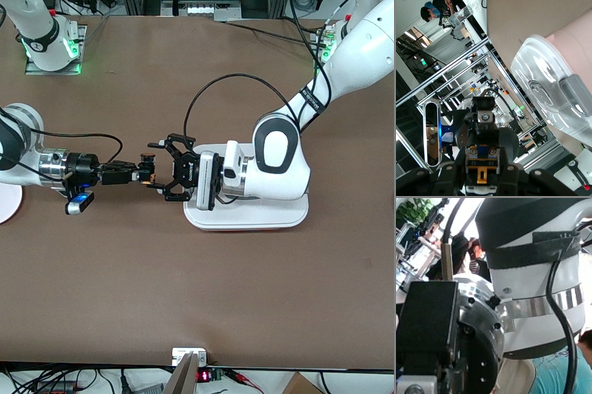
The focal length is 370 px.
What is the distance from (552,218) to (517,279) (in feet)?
0.226

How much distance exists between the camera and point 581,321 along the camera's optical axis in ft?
1.328

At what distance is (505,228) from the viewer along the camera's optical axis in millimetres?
376

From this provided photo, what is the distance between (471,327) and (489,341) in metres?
0.020

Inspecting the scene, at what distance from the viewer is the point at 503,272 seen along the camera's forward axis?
388 mm

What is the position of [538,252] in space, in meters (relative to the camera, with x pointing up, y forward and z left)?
(0.042, 0.376, -0.044)

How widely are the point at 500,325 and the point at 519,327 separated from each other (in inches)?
2.55

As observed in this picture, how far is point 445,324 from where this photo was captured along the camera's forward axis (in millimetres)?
204

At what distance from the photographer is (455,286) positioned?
0.774 feet

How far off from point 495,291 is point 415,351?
21.5 centimetres

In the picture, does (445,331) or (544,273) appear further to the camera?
(544,273)

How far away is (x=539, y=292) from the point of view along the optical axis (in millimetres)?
383

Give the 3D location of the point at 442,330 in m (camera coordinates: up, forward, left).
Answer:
(-0.019, 0.199, 0.028)

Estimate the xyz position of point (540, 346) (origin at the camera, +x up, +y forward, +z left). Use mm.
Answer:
(-56, 398, -50)

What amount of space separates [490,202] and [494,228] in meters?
0.028

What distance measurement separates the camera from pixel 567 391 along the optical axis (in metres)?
0.304

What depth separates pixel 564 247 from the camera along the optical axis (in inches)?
14.83

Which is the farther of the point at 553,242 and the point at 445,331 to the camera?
the point at 553,242

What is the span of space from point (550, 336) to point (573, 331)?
0.025m

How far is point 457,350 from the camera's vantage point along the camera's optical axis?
23.9cm
